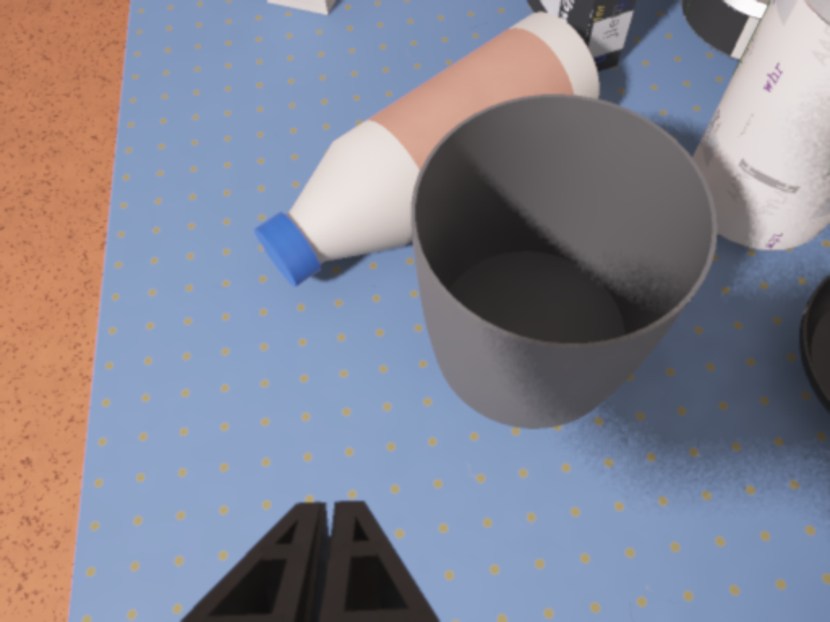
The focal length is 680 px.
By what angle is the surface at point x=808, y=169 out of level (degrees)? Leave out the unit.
90
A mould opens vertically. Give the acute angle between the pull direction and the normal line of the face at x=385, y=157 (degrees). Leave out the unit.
14
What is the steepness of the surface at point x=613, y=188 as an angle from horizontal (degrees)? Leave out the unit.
88
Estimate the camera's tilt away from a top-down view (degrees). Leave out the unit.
26
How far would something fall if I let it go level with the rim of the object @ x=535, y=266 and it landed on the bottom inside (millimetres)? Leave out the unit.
94
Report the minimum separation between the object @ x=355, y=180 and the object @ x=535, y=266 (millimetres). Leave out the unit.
16
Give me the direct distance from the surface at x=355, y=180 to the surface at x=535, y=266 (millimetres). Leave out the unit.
91
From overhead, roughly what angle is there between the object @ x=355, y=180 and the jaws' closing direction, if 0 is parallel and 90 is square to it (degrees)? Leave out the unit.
37
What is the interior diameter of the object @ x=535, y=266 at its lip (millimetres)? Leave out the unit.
90
